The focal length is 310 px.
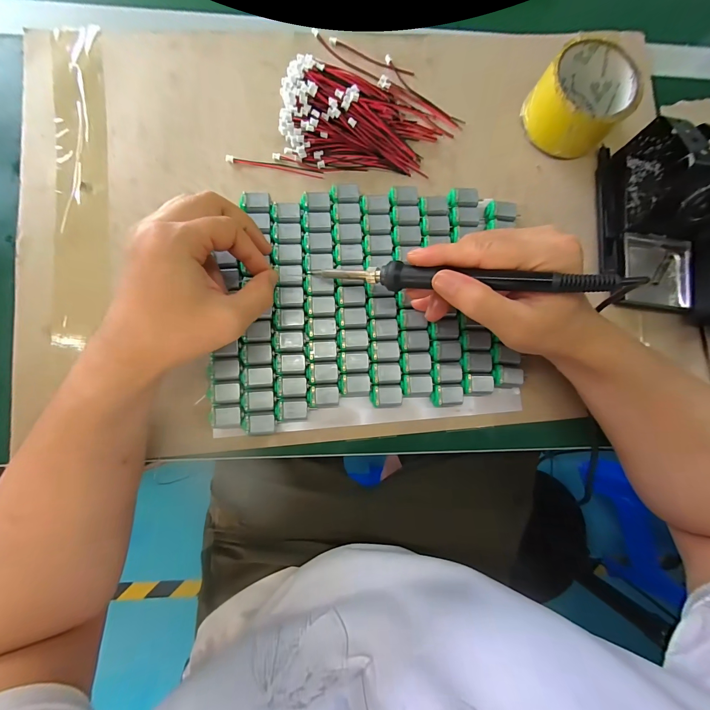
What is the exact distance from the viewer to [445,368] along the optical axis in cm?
28.0

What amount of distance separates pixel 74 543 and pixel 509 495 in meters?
0.45

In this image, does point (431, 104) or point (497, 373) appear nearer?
point (497, 373)

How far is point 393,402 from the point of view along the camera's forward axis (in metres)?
0.27

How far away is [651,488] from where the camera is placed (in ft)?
0.87

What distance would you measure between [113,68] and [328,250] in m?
0.28

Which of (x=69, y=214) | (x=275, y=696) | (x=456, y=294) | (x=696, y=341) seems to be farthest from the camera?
(x=696, y=341)

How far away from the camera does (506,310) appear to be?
199 millimetres

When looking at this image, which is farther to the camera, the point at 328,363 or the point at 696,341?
the point at 696,341

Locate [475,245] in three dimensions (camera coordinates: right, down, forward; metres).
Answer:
(0.080, -0.073, 0.210)

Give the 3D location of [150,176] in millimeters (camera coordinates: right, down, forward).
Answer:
(-190, -166, 293)

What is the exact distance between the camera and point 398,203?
0.954 ft

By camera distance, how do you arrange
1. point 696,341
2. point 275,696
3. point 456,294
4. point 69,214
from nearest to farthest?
point 456,294
point 275,696
point 69,214
point 696,341

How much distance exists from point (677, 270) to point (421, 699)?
438mm

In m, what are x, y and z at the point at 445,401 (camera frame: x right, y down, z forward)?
(0.079, 0.040, 0.273)

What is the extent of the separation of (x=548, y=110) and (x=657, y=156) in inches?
5.37

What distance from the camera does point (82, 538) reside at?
0.732 ft

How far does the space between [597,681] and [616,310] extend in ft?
0.94

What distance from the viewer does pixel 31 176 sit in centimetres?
28.4

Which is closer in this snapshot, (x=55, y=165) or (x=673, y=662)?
(x=673, y=662)

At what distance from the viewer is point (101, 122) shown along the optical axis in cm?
29.6

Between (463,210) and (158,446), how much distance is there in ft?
1.12

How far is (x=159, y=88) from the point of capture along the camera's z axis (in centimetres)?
30.1
